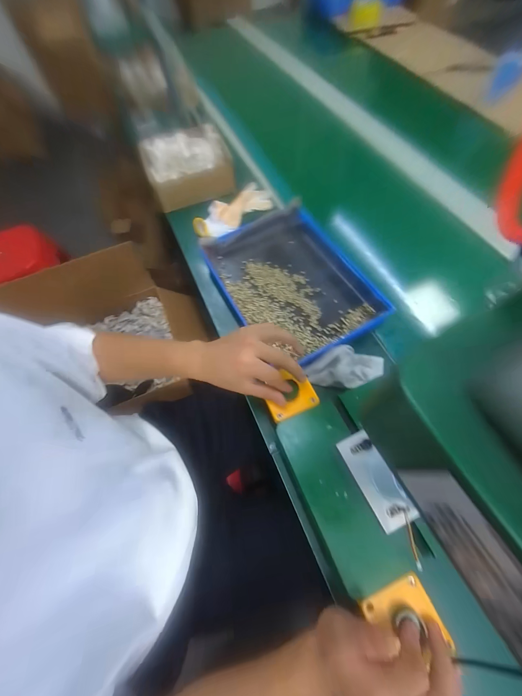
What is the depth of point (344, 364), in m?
0.41
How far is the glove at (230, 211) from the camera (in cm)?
63.0
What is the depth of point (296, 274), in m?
0.48
